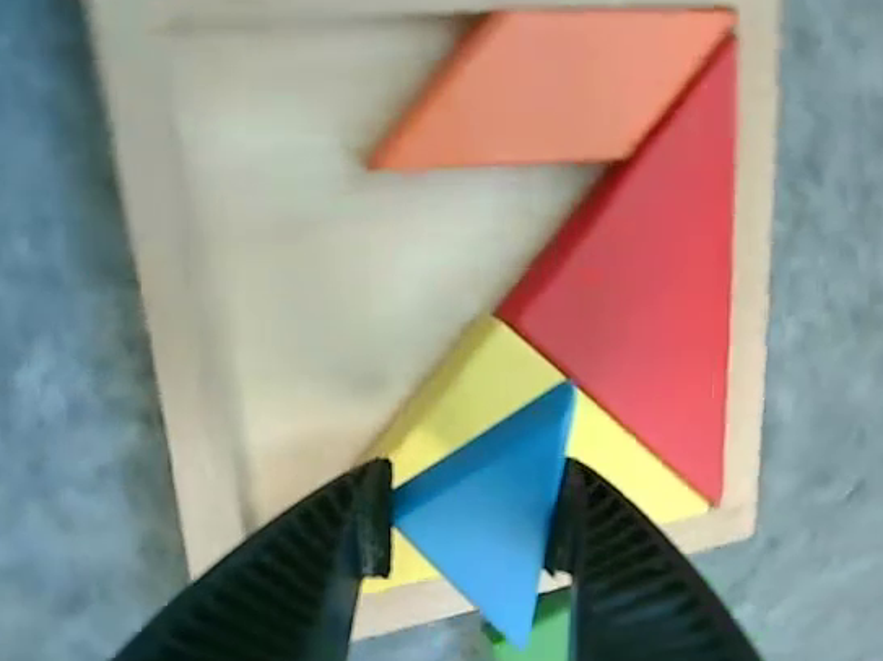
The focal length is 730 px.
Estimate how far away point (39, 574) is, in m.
0.126
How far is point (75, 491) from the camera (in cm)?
12.5
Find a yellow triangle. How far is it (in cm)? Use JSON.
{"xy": [490, 374], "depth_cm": 13.6}
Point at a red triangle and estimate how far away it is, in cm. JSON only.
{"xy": [625, 301], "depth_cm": 14.2}
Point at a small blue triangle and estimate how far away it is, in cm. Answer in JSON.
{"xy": [477, 512], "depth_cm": 11.2}
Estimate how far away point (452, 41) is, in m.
0.127
